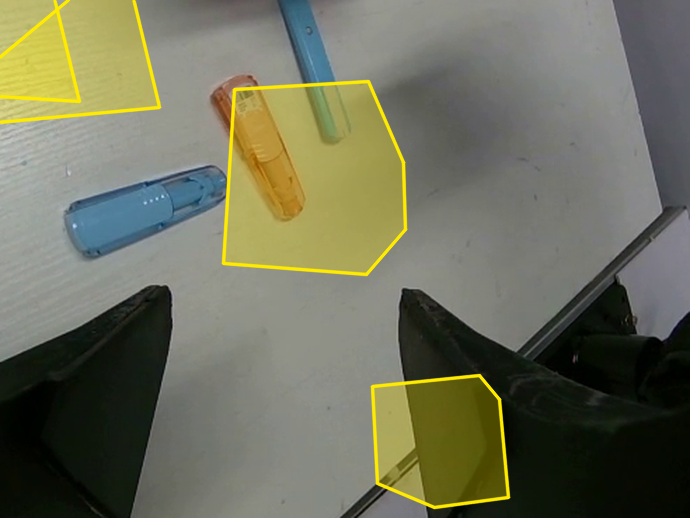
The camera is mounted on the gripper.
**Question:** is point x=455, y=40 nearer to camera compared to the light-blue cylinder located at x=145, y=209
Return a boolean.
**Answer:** False

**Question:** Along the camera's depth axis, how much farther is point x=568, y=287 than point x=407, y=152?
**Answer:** 0.130m

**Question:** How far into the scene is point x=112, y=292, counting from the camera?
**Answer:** 0.264m

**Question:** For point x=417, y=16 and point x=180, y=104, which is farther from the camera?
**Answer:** Point x=417, y=16

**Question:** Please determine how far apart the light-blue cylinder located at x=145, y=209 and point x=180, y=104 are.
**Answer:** 0.064m

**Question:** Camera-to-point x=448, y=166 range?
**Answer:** 0.422m

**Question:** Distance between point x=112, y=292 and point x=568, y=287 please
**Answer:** 0.412m

